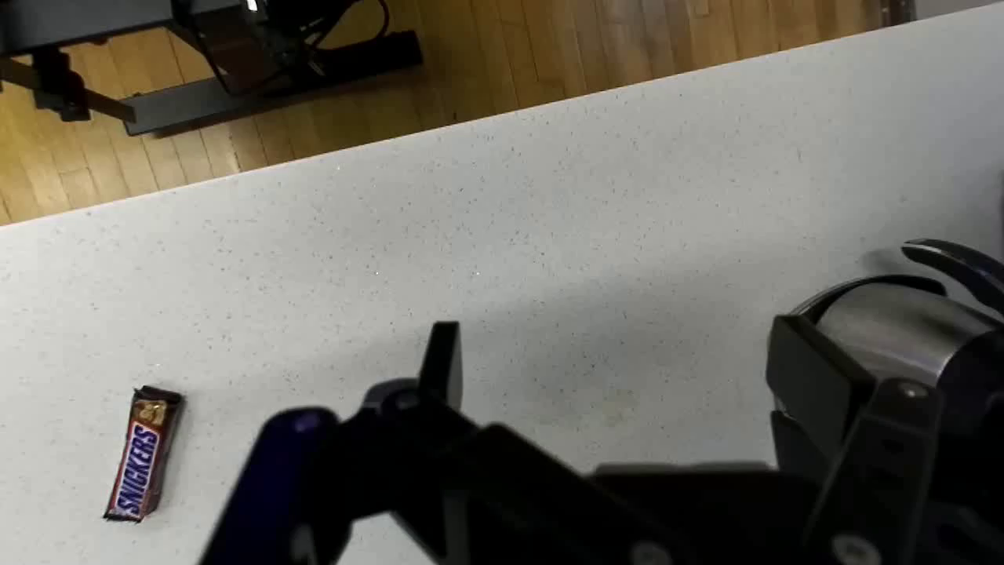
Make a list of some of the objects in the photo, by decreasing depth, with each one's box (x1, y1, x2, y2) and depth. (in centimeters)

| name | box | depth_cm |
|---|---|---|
| stainless steel kettle | [793, 239, 1004, 433] | 50.4 |
| snickers candy bar | [104, 386, 183, 522] | 46.3 |

